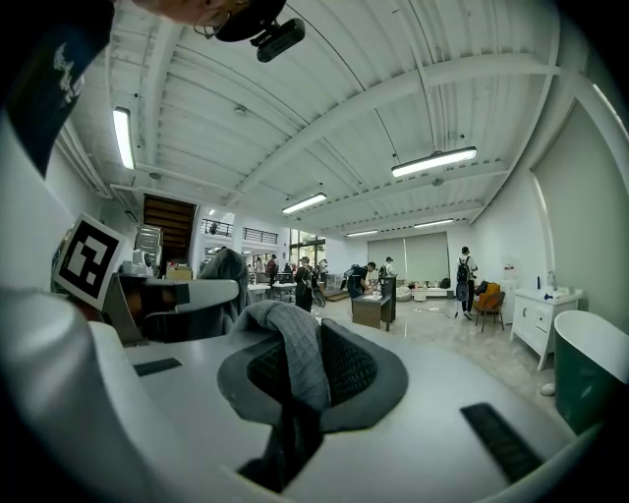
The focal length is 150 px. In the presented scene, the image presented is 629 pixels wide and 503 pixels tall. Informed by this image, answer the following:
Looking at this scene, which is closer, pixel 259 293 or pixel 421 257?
pixel 259 293

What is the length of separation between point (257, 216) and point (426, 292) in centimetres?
627.0

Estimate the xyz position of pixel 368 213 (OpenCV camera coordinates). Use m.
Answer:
(1.544, -0.991, 4.289)

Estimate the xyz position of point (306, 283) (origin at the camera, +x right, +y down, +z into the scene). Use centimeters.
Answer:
(-23.8, 84.6, 336.6)

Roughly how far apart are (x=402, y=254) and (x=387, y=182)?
3333mm

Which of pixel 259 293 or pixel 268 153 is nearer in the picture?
pixel 268 153

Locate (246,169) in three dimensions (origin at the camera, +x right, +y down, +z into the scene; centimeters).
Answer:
(-123.3, -135.6, 231.0)

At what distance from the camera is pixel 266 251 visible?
4.98 meters

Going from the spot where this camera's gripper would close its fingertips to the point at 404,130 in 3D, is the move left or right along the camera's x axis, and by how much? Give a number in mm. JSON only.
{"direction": "right", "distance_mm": 1098}

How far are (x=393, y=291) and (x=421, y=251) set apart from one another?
2680 mm

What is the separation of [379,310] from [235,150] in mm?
3223

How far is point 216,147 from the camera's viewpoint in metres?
1.70

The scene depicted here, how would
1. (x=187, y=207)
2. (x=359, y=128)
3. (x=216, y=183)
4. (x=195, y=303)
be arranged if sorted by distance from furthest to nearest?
(x=187, y=207) → (x=216, y=183) → (x=359, y=128) → (x=195, y=303)

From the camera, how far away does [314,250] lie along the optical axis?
526.7 cm

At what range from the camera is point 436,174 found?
2.09m

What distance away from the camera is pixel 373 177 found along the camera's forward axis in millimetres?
2514

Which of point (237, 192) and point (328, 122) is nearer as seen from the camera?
point (328, 122)

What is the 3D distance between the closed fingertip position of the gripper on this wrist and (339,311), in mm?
4392

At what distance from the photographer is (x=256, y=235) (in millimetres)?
4800

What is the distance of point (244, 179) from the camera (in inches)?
102.02

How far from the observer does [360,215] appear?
448.9cm

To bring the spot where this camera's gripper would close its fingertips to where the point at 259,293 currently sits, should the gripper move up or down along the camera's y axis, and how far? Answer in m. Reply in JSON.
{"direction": "down", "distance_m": 1.184}

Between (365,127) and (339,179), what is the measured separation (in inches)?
47.02

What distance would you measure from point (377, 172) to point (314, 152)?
45.51 inches

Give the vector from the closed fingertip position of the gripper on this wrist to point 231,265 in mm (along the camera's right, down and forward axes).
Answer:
(-103, -28, 71)

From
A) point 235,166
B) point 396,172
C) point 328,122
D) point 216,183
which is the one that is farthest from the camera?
point 216,183

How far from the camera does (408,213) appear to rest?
12.984 ft
